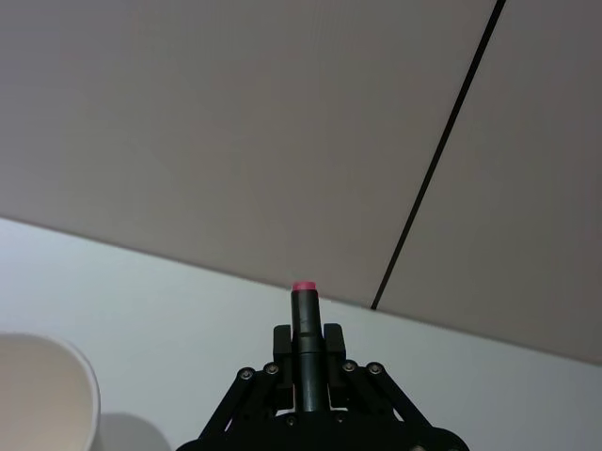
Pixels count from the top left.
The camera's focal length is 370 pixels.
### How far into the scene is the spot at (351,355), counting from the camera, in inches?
11.5 in

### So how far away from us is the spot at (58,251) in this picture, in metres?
0.329 m

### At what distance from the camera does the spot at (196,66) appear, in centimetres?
23.0 cm

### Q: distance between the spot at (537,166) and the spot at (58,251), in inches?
14.9 in

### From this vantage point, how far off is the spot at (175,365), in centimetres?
26.9 cm

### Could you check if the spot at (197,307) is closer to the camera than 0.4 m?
Yes

